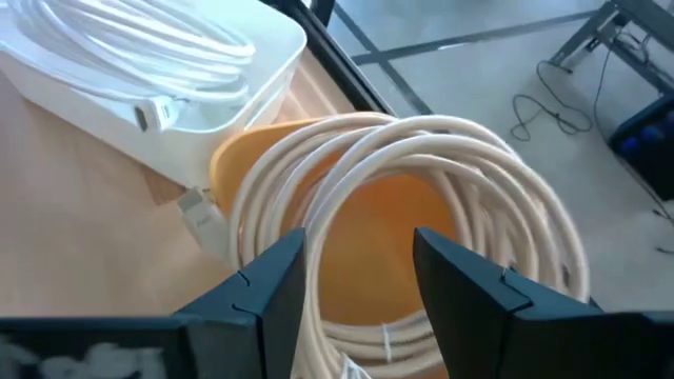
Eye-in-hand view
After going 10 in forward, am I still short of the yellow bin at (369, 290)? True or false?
false
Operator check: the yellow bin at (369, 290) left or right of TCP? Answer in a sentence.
The yellow bin at (369, 290) lies to the gripper's right.
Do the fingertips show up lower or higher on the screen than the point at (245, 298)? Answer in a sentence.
In the shot, the fingertips appear higher than the point at (245, 298).
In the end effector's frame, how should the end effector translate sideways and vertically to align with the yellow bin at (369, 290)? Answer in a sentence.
The sideways and vertical offset from the gripper's axis to the yellow bin at (369, 290) is 0.6 in to the right and 4.1 in down.
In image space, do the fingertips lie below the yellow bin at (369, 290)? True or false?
False.
